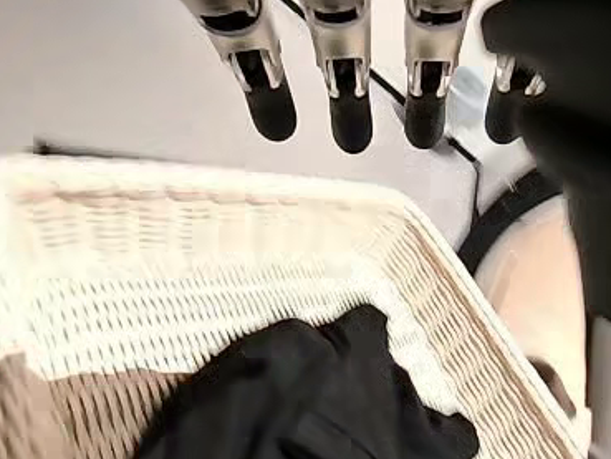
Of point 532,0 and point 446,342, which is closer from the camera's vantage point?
point 532,0

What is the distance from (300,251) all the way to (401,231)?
0.09 m

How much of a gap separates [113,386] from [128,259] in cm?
7.7

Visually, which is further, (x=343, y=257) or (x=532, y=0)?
(x=343, y=257)

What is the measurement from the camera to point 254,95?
0.534 ft

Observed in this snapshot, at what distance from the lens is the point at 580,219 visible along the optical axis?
0.06 metres

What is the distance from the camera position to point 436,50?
0.16m

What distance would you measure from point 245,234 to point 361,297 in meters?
0.10

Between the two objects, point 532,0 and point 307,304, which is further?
point 307,304

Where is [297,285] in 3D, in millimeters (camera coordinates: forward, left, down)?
(370, 5, 41)

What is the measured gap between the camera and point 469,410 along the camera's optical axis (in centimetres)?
36.8

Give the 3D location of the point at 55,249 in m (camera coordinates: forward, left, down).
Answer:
(0.292, 0.131, 0.012)

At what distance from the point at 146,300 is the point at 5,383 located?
11.4cm

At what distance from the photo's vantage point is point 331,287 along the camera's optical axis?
386 millimetres

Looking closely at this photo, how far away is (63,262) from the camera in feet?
0.97

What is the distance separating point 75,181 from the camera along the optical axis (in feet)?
0.92

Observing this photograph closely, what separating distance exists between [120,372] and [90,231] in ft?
0.26

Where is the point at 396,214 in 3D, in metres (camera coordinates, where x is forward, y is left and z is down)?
(0.416, -0.074, -0.012)

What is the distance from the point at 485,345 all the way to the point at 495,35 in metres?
0.34

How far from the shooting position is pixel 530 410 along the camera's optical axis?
13.43 inches

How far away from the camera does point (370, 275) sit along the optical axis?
1.366 feet
